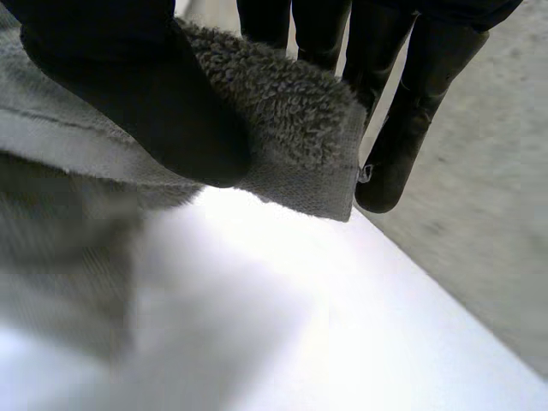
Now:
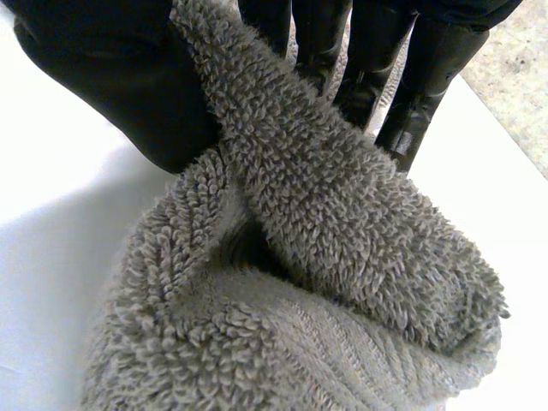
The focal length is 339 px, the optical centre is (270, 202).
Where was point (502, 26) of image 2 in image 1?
[415, 198]
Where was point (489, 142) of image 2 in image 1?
[435, 311]
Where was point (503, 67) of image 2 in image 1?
[426, 231]
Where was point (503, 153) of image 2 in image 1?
[451, 320]
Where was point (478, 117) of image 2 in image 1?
[418, 284]
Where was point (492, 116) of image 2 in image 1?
[430, 277]
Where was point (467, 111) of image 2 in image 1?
[406, 281]
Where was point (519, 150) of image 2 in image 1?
[464, 309]
